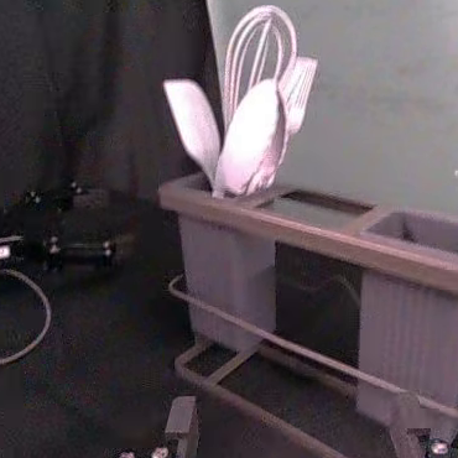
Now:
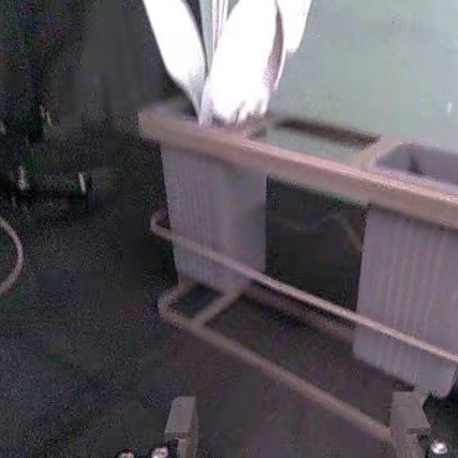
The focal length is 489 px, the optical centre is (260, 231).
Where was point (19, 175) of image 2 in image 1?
[50, 242]
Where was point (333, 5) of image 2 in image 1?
[343, 81]
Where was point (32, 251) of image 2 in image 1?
[60, 313]
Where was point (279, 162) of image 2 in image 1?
[282, 230]
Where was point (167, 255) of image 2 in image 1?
[184, 316]
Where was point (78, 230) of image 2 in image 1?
[103, 293]
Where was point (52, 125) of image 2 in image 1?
[82, 197]
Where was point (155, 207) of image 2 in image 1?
[173, 271]
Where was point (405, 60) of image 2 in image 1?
[412, 129]
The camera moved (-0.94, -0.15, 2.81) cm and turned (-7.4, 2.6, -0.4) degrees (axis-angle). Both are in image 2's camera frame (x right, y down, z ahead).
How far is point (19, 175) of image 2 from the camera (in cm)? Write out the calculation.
Same point in image 1: (50, 242)
Lens distortion: small
Without the rotation = (50, 242) rotated by (7.4, -2.6, 0.4) degrees = (22, 177)
Shift in x = 22 - 19 = 3 px, too small to triangulate
Estimated depth ≈ 36.0 cm
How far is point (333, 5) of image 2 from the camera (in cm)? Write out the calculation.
Same point in image 1: (343, 81)
Lens distortion: small
Without the rotation = (343, 81) rotated by (7.4, -2.6, 0.4) degrees = (325, 11)
Shift in x = 325 - 333 = -8 px, too small to triangulate
Estimated depth ≈ 78.0 cm
